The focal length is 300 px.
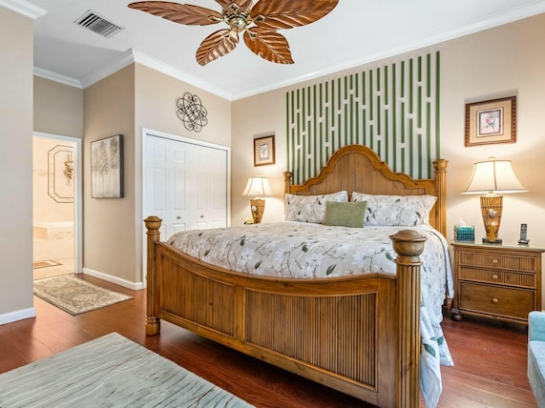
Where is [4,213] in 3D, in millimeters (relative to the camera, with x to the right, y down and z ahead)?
(-2388, 81, 2695)

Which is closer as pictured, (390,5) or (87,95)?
(390,5)

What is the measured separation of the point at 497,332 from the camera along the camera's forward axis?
242 cm

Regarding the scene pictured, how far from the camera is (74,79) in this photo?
14.1 feet

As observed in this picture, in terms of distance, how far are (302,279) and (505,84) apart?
2.89m

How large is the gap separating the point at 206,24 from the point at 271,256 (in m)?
1.70

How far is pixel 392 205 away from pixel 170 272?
223cm

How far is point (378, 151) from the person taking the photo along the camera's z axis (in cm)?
359

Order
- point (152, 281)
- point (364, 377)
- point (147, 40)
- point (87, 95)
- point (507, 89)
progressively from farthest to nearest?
point (87, 95) → point (147, 40) → point (507, 89) → point (152, 281) → point (364, 377)

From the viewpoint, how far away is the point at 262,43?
2.38 m

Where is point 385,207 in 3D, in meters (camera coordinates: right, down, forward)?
(1.17, 0.03, 3.12)

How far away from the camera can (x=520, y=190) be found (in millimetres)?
2489

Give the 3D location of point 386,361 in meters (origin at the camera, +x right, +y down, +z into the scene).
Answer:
(0.50, 0.69, 1.31)

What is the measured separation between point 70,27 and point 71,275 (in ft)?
10.5

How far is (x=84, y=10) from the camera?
284 centimetres

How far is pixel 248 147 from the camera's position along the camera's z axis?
4.82 metres

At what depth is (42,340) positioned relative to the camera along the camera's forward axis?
90.9 inches

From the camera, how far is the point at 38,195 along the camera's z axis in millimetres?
6231

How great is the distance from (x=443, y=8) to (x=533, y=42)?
2.88 ft

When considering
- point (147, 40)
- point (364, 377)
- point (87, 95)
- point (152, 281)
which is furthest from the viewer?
point (87, 95)

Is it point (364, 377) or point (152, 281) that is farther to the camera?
point (152, 281)

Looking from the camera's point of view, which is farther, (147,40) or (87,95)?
(87,95)

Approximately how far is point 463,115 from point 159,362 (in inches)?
137
